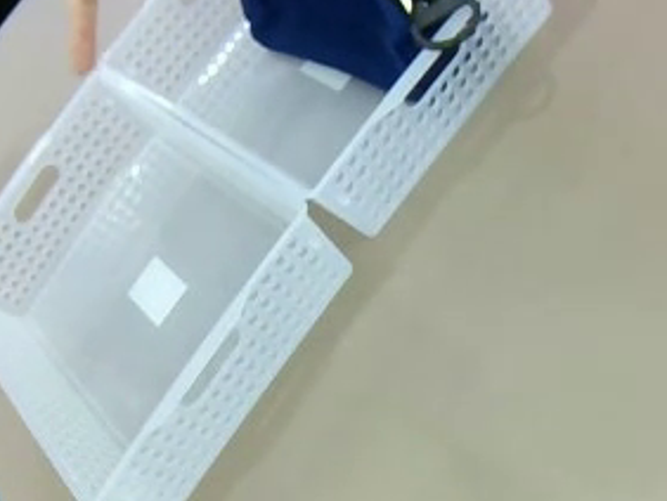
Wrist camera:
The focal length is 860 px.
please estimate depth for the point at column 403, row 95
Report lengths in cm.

47.3

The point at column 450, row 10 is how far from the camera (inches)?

18.6

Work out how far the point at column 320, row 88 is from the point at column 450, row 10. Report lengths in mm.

165

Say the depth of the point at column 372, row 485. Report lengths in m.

0.456

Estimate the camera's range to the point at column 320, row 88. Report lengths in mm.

618

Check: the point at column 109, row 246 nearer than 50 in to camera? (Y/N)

Y

